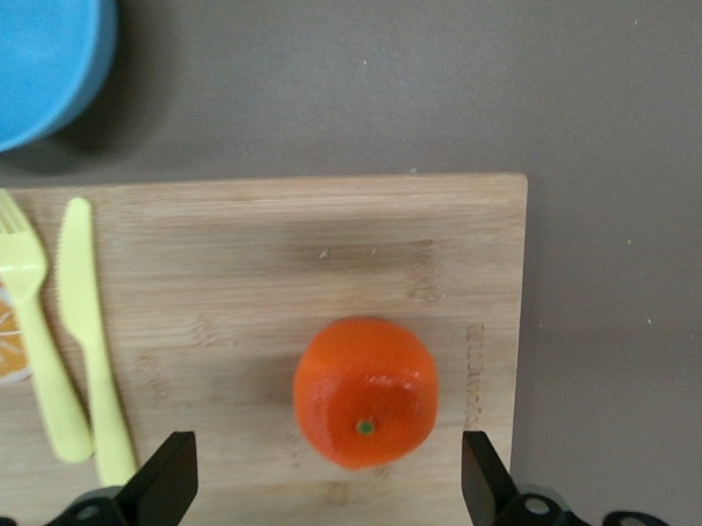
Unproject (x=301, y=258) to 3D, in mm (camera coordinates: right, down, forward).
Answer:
(-27, -2, 245)

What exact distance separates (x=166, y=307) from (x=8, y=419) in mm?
118

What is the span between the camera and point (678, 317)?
10.80 inches

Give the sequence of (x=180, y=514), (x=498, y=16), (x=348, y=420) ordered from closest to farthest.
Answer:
(x=180, y=514) < (x=348, y=420) < (x=498, y=16)

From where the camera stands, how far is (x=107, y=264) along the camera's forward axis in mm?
242

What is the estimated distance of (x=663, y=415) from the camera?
0.289 m

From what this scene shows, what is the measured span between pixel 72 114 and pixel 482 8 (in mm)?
204

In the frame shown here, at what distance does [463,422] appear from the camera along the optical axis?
270 mm

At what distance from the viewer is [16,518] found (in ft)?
0.904

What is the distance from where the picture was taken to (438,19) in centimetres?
23.5

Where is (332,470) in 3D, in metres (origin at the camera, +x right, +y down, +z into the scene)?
(-0.011, 0.128, 0.275)

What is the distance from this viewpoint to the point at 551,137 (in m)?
0.249

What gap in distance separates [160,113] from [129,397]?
0.161 metres

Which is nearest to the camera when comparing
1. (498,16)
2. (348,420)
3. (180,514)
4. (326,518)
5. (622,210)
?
(180,514)

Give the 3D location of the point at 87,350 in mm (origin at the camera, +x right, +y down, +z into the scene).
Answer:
(-146, 48, 250)

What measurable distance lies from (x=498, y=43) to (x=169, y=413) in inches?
10.91

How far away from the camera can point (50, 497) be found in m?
0.273

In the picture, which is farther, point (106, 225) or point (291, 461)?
point (291, 461)

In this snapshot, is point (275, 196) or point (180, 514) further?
point (275, 196)

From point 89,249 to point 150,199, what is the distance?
42 mm

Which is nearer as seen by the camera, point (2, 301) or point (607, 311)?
point (2, 301)

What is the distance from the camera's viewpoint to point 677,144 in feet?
0.827

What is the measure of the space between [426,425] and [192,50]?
0.731ft
